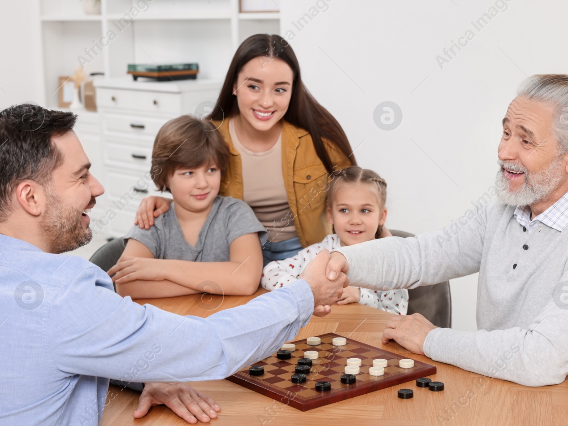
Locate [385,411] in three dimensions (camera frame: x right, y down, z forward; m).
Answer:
(0.19, 0.38, 1.31)

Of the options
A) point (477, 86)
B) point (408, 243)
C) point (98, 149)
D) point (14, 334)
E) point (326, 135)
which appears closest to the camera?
point (14, 334)

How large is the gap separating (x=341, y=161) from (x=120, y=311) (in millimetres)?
1534

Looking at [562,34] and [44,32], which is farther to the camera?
[44,32]

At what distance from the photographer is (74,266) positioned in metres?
1.20

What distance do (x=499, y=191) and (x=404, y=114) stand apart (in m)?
1.69

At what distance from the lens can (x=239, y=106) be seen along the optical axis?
2494 mm

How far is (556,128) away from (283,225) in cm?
120

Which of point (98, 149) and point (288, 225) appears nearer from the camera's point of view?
point (288, 225)

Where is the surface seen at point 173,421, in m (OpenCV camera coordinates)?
(-0.21, 0.40, 1.31)

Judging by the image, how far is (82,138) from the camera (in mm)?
5452

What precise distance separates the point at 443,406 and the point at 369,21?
2478 mm

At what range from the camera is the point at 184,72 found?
4.78 metres

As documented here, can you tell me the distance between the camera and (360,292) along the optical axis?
2063 mm

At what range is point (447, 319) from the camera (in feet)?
7.36

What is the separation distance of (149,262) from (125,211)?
315cm

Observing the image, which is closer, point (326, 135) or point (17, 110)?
point (17, 110)

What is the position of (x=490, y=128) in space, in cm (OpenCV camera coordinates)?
(95, -39, 310)

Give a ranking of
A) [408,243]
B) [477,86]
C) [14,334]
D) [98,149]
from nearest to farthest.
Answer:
[14,334] → [408,243] → [477,86] → [98,149]

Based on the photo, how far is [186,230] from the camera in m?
2.28

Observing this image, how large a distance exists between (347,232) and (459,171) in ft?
3.62

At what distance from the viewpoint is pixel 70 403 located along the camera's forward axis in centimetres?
124

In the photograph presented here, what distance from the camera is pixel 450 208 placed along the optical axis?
10.8 feet
